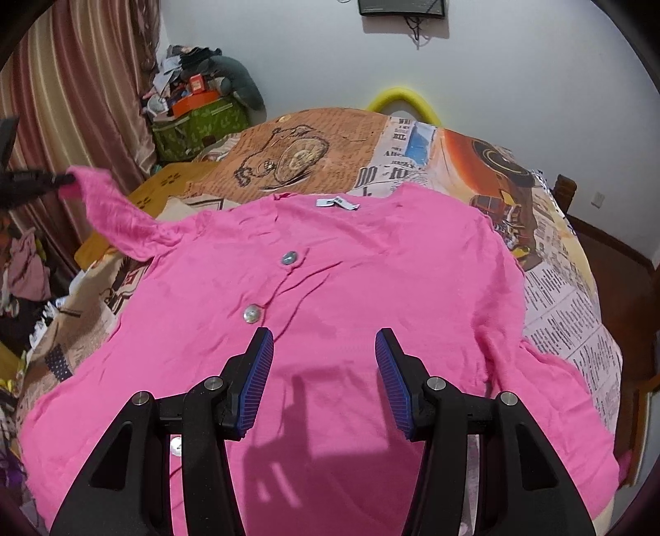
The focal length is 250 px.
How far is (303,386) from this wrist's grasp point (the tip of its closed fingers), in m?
0.05

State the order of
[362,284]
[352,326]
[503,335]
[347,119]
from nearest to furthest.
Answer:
[503,335] → [352,326] → [362,284] → [347,119]

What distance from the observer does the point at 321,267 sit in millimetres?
211

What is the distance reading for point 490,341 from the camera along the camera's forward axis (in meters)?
0.13

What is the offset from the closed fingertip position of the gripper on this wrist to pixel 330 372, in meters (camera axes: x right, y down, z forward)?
(0.004, 0.028, 0.026)

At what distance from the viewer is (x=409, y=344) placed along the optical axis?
15.8cm

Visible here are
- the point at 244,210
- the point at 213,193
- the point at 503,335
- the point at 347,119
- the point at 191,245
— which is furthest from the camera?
the point at 347,119

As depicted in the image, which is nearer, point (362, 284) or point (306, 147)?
point (362, 284)

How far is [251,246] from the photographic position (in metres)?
0.25

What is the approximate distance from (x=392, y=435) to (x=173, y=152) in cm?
177.6

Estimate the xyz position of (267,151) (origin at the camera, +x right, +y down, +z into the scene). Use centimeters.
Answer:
(-12.9, -29.0, 54.4)

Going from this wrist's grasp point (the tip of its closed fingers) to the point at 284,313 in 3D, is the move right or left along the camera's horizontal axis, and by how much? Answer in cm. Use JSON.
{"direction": "left", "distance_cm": 2.9}

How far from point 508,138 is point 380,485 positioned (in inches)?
56.44

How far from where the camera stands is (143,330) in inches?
7.87

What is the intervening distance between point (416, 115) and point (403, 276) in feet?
4.07

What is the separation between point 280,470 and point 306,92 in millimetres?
1567

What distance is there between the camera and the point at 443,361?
5.70 inches

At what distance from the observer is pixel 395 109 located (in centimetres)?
106.4

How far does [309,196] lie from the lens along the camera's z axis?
35.2 cm

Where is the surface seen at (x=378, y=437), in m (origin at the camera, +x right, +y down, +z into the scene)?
(0.033, 0.097, 0.126)

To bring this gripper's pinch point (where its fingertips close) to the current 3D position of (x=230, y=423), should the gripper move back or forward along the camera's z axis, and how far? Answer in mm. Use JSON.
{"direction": "back", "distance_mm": 68}

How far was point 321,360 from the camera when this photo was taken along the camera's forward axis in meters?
0.16

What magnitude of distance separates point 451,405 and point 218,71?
166.1cm

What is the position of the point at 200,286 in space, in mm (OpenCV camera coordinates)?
(-118, 12, 226)

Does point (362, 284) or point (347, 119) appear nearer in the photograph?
point (362, 284)

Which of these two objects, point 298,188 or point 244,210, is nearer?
point 244,210

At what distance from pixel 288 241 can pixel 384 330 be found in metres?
0.16
